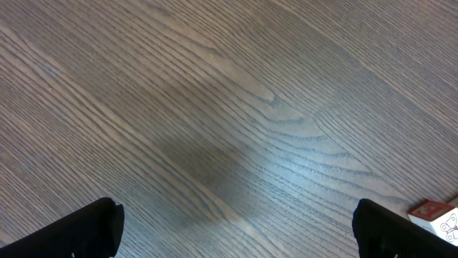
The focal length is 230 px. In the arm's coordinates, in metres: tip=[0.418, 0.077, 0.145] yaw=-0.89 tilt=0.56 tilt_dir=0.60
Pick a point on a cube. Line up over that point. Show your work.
Cube: at (433, 216)
Going straight down, the gripper lands at: (222, 175)
Gap right in the picture ≈ 0.205 m
Gap up in the picture ≈ -0.036 m
Picture right, in the arm's axes = (cos(yaw), sin(yaw)) = (cos(-0.89), sin(-0.89)) = (0.629, -0.777)
Picture up, in the arm's axes = (-sin(yaw), cos(yaw)) = (0.777, 0.629)
Move = gap right · picture right + gap up · picture up = 0.205 · (0.629, -0.777) + (-0.036) · (0.777, 0.629) = (0.101, -0.182) m
New position = tip + move = (0.418, 0.077) + (0.101, -0.182) = (0.519, -0.105) m
Distance to move = √(0.101² + (-0.182)²) = 0.208 m
Lined up already (within 0.02 m)? 0.208 ≥ 0.02, so no
